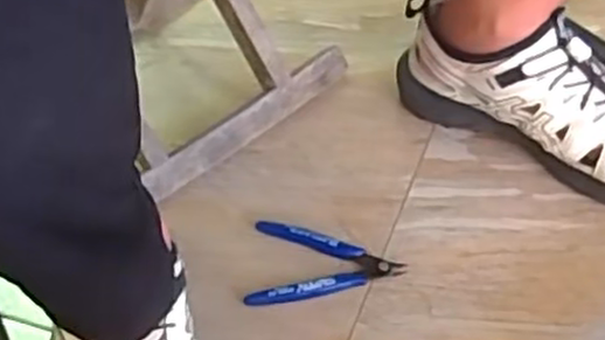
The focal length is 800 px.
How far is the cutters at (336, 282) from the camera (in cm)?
62.3
